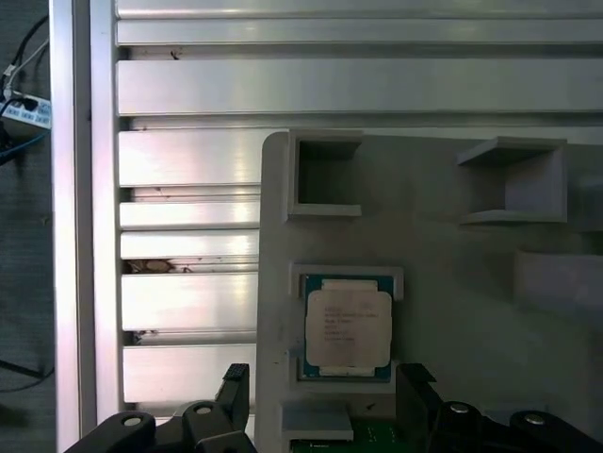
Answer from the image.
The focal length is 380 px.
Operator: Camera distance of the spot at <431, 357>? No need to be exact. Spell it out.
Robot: twenty centimetres
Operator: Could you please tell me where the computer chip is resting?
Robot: The chip is sitting in a holder on the grey tray.
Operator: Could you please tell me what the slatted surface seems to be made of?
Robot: The slatted surface seems to be made of shiny, silvery metal.
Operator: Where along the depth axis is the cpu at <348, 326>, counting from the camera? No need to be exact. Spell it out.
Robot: nineteen centimetres
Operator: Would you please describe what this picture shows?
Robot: The picture looks down past a black gripper at a processor held in a grey fixture with several raised holders, set on a slatted metal surface, with some cables off to the left.
